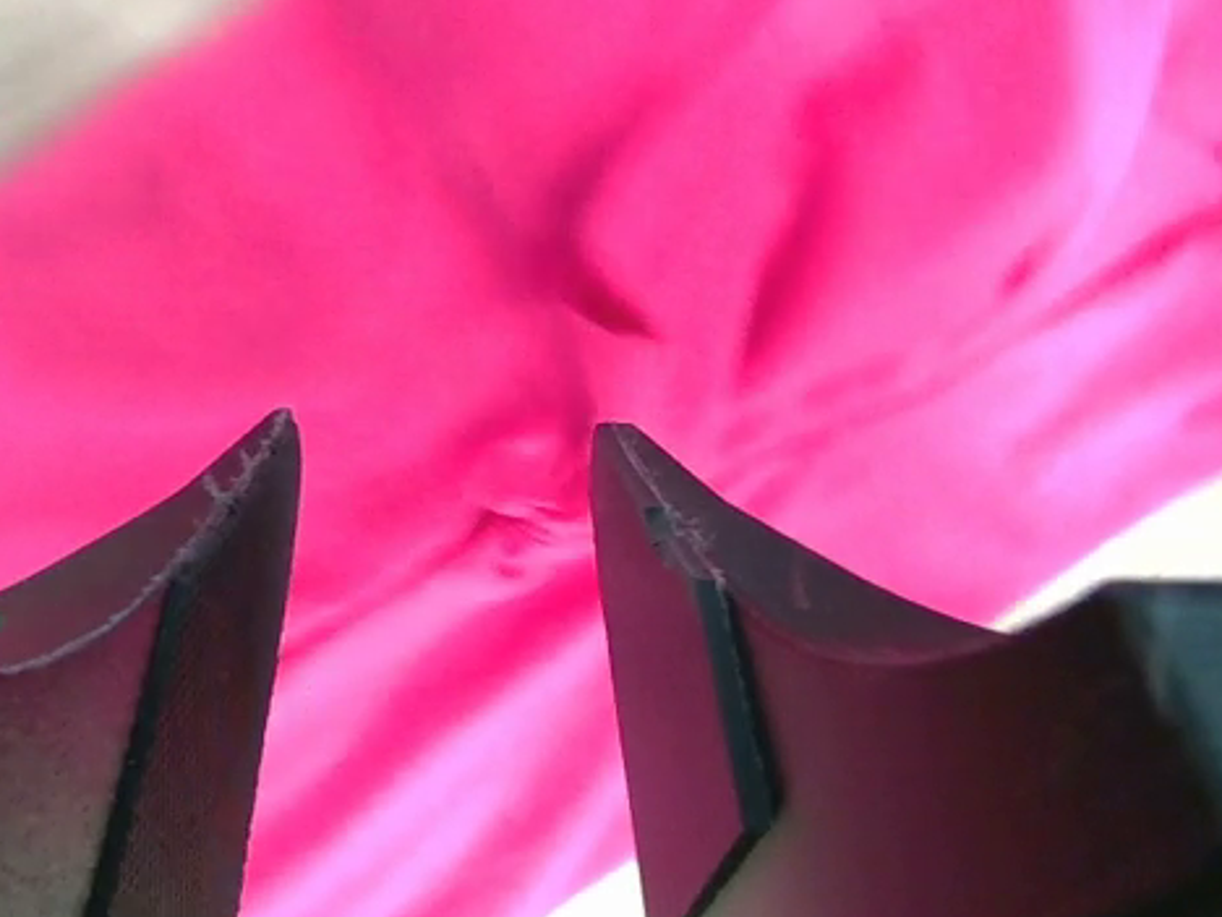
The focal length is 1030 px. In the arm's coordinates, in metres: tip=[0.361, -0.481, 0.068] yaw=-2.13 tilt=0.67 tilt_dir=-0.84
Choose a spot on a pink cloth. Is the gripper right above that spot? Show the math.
Pink cloth: pixel (818, 113)
Going straight down, the gripper lands at: (403, 361)
Error right in the image ≈ 0.078 m
Error up in the image ≈ 0.045 m
Image right, in the arm's axes = (cos(yaw), sin(yaw)) = (cos(-2.13), sin(-2.13)) = (-0.531, -0.848)
Image up, in the arm's axes = (-sin(yaw), cos(yaw)) = (0.848, -0.531)
Move = error right * image right + error up * image up = 0.078 * (-0.531, -0.848) + 0.045 * (0.848, -0.531) = (-0.003, -0.090) m
New position = tip + move = (0.361, -0.481) + (-0.003, -0.090) = (0.358, -0.571) m
Length of the move = sqrt((-0.003)^2 + (-0.090)^2) = 0.090 m
Lined up (within 0.02 m)? 0.090 >= 0.02, so no
